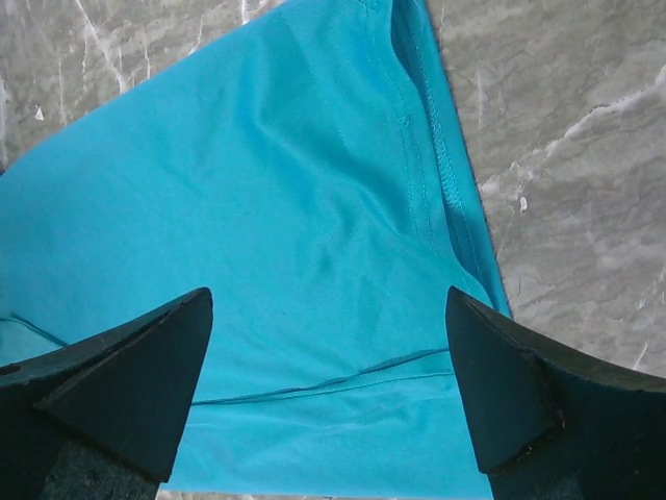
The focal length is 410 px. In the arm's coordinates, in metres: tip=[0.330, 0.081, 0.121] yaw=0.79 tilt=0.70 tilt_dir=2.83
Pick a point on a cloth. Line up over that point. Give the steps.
Cloth: at (285, 172)
Where the gripper would land: (396, 236)
Error right in the picture ~ -0.074 m
Error up in the picture ~ 0.035 m
Picture right, in the arm's axes = (cos(yaw), sin(yaw)) = (cos(0.79), sin(0.79)) = (0.704, 0.710)
Picture up, in the arm's axes = (-sin(yaw), cos(yaw)) = (-0.710, 0.704)
Move = error right * picture right + error up * picture up = -0.074 * (0.704, 0.710) + 0.035 * (-0.710, 0.704) = (-0.077, -0.028) m
Goal = tip + move = (0.330, 0.081) + (-0.077, -0.028) = (0.253, 0.053) m
Length of the move = sqrt((-0.077)**2 + (-0.028)**2) = 0.082 m
Lined up before the move (within 0.02 m)? 0.082 >= 0.02, so no
